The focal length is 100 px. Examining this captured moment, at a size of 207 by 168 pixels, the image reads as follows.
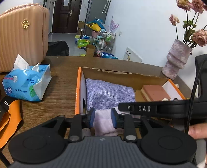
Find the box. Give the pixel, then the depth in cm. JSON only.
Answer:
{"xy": [77, 90], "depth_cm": 17.0}

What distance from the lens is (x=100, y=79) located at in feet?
0.866

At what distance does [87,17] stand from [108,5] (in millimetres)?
713

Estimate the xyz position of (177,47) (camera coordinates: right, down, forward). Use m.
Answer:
(0.414, -0.219, 0.385)

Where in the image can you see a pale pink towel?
[105, 122]

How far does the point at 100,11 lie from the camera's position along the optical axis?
208.0cm

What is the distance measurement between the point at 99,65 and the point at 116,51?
4.784 feet

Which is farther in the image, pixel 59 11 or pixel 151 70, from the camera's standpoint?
pixel 59 11

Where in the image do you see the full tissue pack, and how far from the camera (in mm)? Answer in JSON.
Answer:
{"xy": [26, 83], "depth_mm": 178}

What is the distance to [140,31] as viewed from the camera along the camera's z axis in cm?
104.0

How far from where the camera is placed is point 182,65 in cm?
40.8

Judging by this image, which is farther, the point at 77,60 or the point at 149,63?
the point at 149,63

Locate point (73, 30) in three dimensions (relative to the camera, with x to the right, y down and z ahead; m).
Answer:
(-1.319, -2.525, 3.695)

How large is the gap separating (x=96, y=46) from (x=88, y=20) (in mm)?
981

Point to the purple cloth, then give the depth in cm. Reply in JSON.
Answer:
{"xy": [108, 94], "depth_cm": 22.8}

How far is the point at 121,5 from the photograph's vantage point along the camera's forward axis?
138.6 cm

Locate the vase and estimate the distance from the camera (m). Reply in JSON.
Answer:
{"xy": [176, 60], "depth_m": 0.416}

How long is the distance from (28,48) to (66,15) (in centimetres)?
434.9

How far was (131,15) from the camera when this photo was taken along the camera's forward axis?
1.166 m

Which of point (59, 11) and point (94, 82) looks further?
point (59, 11)

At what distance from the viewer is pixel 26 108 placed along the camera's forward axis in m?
0.180

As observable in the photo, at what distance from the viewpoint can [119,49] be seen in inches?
63.08
